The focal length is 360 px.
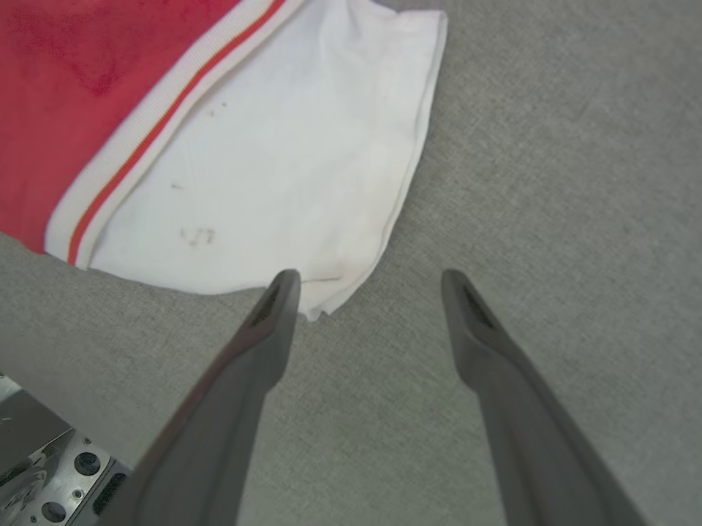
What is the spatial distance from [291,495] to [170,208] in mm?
137

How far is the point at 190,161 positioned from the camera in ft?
0.468

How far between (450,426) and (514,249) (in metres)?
0.081

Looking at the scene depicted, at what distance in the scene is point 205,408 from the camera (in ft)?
0.223

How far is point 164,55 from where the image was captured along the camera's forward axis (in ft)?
0.447

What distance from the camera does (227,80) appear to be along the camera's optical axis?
139mm

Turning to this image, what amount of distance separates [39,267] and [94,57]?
0.304 feet

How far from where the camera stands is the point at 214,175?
0.143 meters

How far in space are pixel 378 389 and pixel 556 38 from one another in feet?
0.538

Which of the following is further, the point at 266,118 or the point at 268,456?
the point at 268,456

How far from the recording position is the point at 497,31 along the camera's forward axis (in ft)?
0.451

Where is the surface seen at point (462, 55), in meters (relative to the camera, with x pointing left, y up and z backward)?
(-0.044, 0.083, -0.138)

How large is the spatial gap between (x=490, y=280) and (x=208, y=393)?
0.116 m

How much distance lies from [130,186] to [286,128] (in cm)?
6.9

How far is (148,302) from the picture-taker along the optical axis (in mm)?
156

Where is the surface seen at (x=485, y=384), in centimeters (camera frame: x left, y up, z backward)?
(-2.9, -2.7, -7.6)

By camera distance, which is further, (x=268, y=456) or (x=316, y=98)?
(x=268, y=456)

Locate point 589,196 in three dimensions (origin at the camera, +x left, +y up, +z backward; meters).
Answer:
(-0.100, 0.028, -0.143)

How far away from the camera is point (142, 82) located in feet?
0.453

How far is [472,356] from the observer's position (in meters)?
0.083
